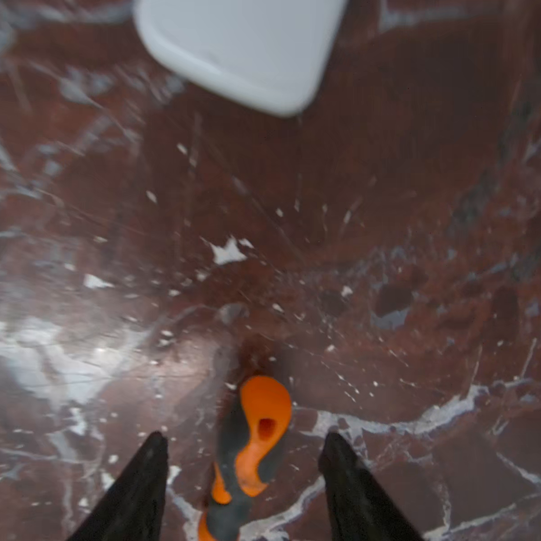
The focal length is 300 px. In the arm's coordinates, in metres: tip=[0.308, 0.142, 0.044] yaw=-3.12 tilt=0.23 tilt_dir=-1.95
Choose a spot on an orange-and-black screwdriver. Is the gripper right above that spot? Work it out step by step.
Orange-and-black screwdriver: at (253, 427)
Going straight down, the gripper lands at: (231, 399)
Offset right in the image ≈ 0.007 m
Offset up in the image ≈ -0.005 m
Image right, in the arm's axes = (cos(yaw), sin(yaw)) = (cos(-3.12), sin(-3.12)) = (-1.000, -0.022)
Image up, in the arm's axes = (-sin(yaw), cos(yaw)) = (0.022, -1.000)
Move = offset right × image right + offset up × image up = 0.007 × (-1.000, -0.022) + (-0.005) × (0.022, -1.000) = (-0.007, 0.005) m
New position = tip + move = (0.308, 0.142) + (-0.007, 0.005) = (0.301, 0.147) m
Distance to move = √((-0.007)² + 0.005²) = 0.009 m
Lined up (within 0.02 m)? 0.009 < 0.02, so yes
